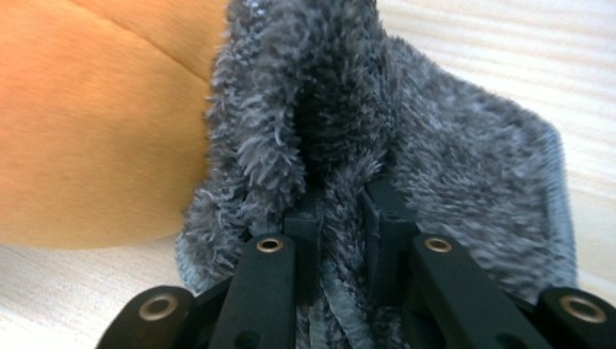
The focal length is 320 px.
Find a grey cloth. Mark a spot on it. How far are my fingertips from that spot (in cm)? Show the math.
Where the fingertips would meet: at (332, 192), depth ≈ 11.2 cm
Grey cloth: at (436, 146), depth ≈ 10.9 cm
Forward = object depth - fingertip depth = 10.9 - 11.2 = -0.3 cm
Right of the fingertips ≈ 3.6 cm
Down from the fingertips ≈ -1.6 cm
Total distance = √(forward² + right² + down²) = √((-0.3)² + 3.6² + (-1.6)²) = 4.0 cm
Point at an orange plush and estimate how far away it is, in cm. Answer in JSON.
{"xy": [93, 124], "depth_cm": 8.2}
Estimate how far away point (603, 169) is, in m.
0.123
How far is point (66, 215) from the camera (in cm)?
8.8
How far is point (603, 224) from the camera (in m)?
0.115
